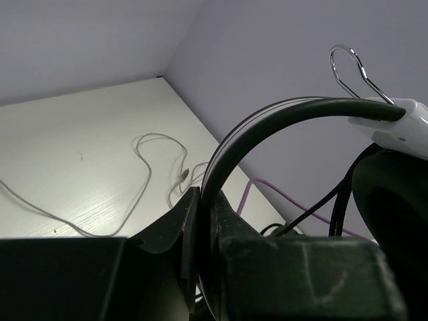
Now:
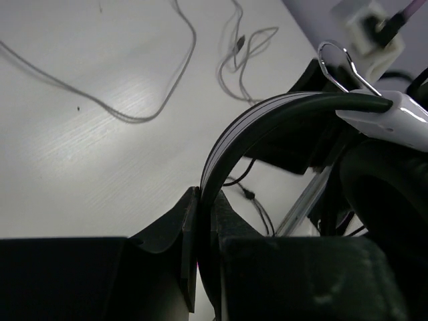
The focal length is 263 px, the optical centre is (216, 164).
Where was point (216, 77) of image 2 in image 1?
[166, 200]
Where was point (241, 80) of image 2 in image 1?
hidden
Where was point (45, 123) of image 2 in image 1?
hidden
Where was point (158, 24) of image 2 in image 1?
[123, 165]
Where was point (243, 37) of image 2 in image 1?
[187, 169]
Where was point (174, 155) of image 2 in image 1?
hidden
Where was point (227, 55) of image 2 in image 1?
[174, 184]
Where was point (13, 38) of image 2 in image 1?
[15, 182]
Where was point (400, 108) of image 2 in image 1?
moved
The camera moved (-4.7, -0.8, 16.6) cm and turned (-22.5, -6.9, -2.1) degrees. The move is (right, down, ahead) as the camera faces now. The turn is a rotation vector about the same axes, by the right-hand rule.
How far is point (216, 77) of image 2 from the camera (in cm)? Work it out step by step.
In image 1: (166, 200)
Lens distortion: small
With the camera's turn undone = (166, 200) rotated by (22.5, 6.9, 2.1) degrees = (198, 94)
Parallax in x = 198 - 216 = -18 px
Pixels from centre = 198 - 216 = -18 px
Depth = (focal length * move right - pixels from centre * move ahead) / parallax = (263 * (-4.7) - (-18) * 16.6) / (-18) = (-1236.1 - (-298.8)) / (-18) = -937.3 / (-18) = 52.1 cm
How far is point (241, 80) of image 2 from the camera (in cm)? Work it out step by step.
In image 1: hidden, so can't triangulate
Depth by eye ≈ 55.2 cm
